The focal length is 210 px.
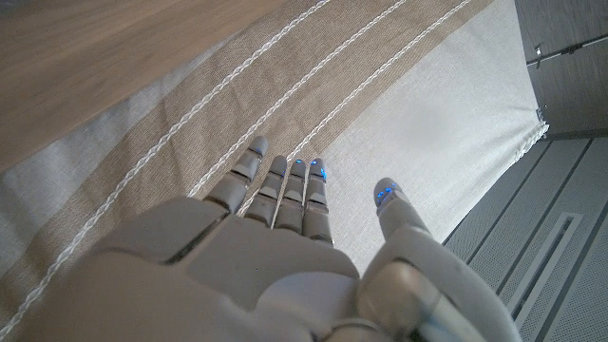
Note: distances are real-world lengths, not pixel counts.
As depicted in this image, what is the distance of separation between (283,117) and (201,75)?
189mm

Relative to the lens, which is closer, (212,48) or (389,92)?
(212,48)

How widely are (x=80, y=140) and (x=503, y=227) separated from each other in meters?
1.965

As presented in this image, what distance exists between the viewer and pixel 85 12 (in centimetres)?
21.9

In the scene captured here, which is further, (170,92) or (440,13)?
(440,13)

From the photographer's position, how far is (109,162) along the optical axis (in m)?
0.407

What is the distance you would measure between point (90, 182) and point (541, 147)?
227.6 centimetres

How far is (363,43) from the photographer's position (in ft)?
1.850

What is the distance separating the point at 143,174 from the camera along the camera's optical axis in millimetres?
426

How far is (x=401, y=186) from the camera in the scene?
2.100ft

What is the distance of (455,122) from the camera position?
2.258 ft

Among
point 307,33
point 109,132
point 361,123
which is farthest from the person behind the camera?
point 361,123

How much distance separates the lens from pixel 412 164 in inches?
25.45

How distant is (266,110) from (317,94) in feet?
0.450

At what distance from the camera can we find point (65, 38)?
228 mm

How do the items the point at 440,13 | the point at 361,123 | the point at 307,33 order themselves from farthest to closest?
the point at 440,13
the point at 361,123
the point at 307,33

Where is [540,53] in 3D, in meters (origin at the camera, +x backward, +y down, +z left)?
(-1.306, -0.714, -1.437)

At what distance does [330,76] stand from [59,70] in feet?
1.553

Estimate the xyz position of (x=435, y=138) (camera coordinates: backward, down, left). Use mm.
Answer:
(-667, -118, -404)

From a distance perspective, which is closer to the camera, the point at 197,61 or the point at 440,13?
the point at 197,61

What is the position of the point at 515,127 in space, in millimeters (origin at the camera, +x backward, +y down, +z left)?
(-790, -176, -777)

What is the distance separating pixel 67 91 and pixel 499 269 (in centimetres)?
188.3

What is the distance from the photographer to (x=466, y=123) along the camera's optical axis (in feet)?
2.315
